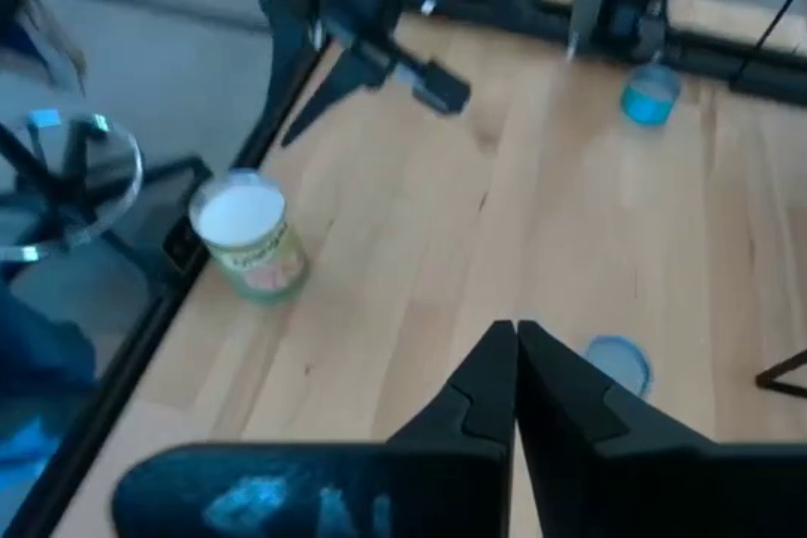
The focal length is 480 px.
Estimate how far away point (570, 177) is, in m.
0.532
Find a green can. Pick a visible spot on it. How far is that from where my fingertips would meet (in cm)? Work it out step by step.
Where the fingertips would meet: at (512, 345), depth ~ 10.9 cm
Green can: at (238, 203), depth ~ 36.4 cm
Ahead = object depth - fingertip depth = 36.4 - 10.9 = 25.5 cm
Right of the fingertips ~ -18.4 cm
Down from the fingertips ~ -6.4 cm
Distance = sqrt(ahead**2 + right**2 + down**2) = sqrt(25.5**2 + (-18.4)**2 + (-6.4)**2) = 32.1 cm
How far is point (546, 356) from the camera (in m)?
0.086
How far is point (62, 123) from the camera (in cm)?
137.1
